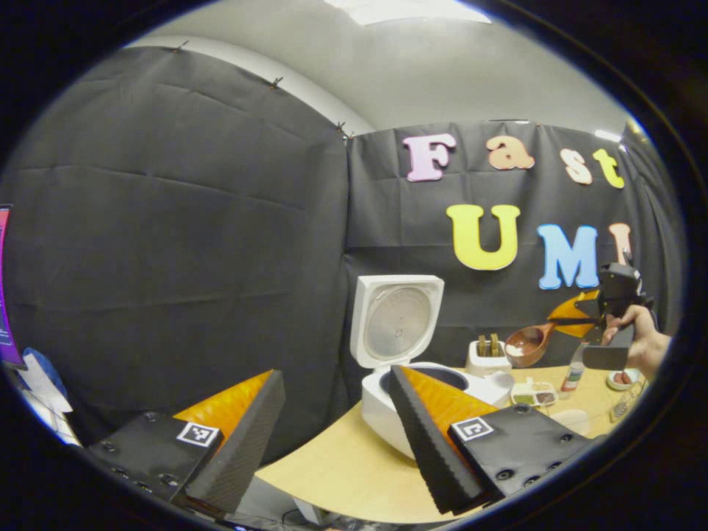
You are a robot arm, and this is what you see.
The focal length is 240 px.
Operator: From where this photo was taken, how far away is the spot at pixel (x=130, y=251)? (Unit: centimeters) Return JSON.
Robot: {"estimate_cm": 43.4}
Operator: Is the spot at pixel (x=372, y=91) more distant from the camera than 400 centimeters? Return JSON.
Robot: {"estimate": false}
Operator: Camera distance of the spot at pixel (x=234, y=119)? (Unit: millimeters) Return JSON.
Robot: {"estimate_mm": 697}
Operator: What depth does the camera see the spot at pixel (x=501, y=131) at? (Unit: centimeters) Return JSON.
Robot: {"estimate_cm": 91.7}
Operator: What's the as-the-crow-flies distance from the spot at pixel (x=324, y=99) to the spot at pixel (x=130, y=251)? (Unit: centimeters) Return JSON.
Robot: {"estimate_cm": 280.8}
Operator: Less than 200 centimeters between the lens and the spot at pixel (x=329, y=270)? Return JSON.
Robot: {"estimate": true}
